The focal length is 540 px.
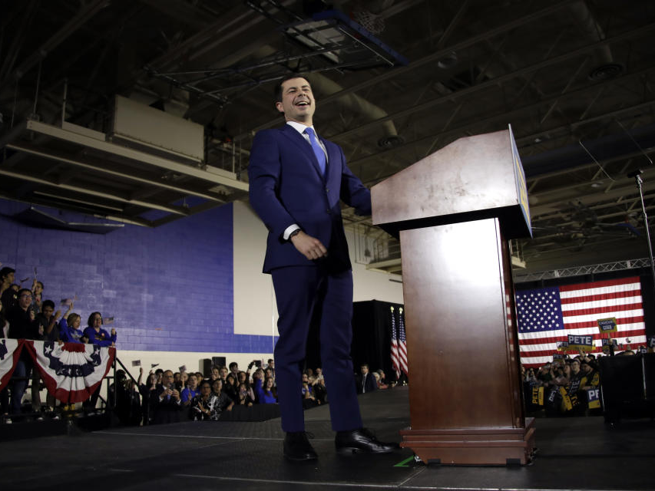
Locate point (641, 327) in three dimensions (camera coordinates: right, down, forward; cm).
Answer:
(905, 236, 1576)

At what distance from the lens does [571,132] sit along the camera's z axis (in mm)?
10608

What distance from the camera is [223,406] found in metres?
7.24

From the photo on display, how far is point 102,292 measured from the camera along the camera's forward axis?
925cm

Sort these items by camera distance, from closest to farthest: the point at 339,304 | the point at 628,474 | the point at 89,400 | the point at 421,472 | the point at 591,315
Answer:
the point at 628,474
the point at 421,472
the point at 339,304
the point at 89,400
the point at 591,315

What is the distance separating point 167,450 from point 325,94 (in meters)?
7.53

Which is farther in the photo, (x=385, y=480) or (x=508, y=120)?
(x=508, y=120)

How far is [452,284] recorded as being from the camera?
146 cm

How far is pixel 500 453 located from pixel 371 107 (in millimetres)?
8771

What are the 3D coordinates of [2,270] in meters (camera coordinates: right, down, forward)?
(-4.87, 0.37, 7.96)

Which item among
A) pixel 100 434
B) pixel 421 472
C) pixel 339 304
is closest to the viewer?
pixel 421 472

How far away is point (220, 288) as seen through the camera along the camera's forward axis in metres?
11.4

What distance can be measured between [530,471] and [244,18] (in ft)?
20.9

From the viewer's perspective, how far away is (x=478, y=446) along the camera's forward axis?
132 centimetres

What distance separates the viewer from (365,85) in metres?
8.05

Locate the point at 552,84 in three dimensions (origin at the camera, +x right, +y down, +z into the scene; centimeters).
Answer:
(409, -294, 990)

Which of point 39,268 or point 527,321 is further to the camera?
point 527,321

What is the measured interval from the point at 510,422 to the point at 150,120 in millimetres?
7288

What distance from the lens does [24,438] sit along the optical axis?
3167 mm

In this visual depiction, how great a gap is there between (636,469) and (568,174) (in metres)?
13.4

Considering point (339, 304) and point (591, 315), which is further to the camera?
point (591, 315)

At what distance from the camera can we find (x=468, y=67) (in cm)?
920

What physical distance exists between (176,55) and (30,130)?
2.07 m
